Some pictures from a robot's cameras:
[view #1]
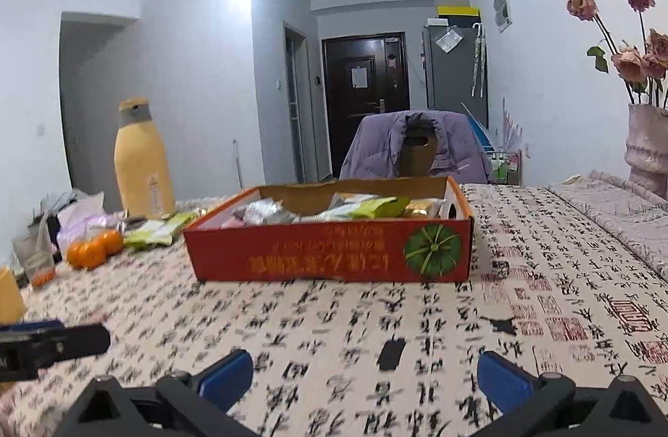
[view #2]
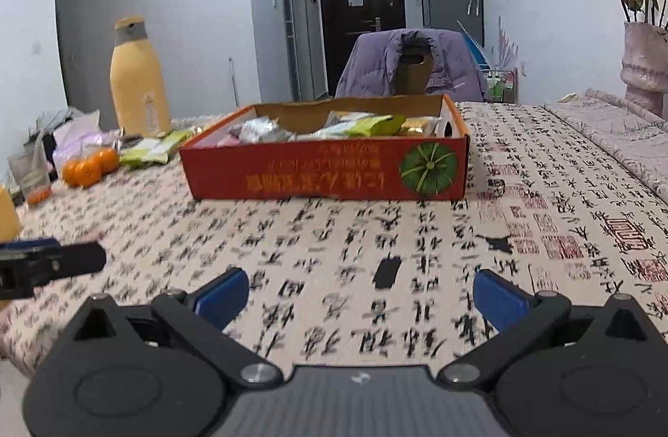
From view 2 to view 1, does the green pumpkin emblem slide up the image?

no

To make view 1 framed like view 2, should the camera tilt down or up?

down

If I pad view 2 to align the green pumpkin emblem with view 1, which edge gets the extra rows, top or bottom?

top

